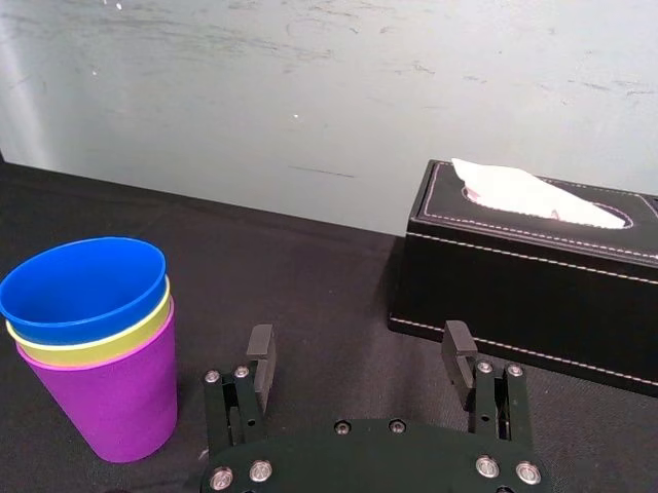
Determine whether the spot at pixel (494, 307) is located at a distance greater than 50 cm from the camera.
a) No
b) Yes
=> a
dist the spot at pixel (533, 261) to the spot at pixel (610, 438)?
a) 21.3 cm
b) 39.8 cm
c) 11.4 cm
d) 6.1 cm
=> c
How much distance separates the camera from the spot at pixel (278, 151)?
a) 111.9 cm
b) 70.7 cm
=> b
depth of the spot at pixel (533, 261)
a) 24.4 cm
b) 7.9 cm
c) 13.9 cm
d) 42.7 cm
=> a
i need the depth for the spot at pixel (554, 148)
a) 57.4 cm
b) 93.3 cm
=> a
